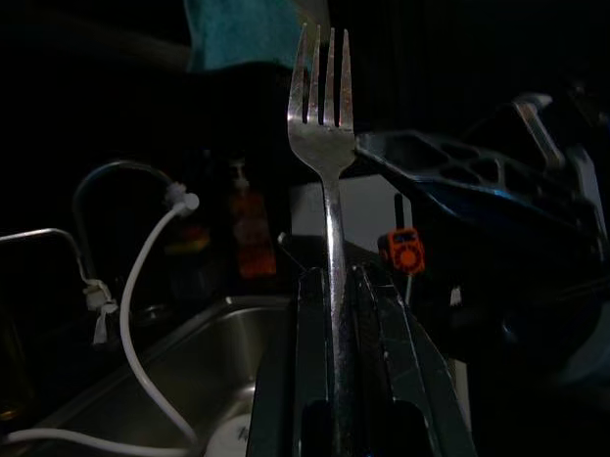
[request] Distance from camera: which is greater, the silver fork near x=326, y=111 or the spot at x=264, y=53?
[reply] spot at x=264, y=53
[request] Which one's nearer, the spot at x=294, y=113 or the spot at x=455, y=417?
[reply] spot at x=455, y=417
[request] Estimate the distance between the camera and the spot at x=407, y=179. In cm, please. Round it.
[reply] 11
